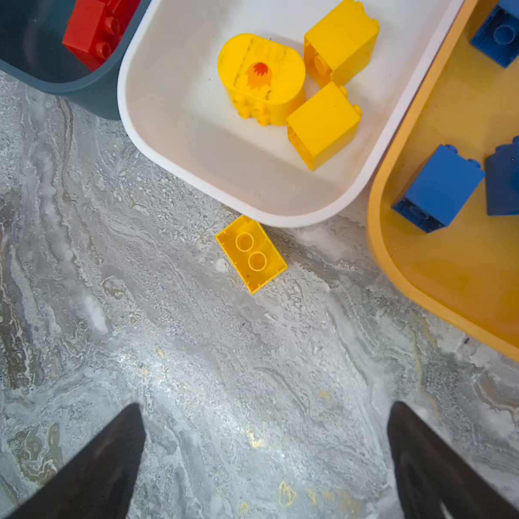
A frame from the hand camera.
1. Swiping the yellow brick at (340, 42) toward the gripper: right or left, from the camera's view?
Left.
2. If the yellow brick at (340, 42) were dragged vertically to the bottom of the photo, would the bottom-right quarter contain it?
Yes.
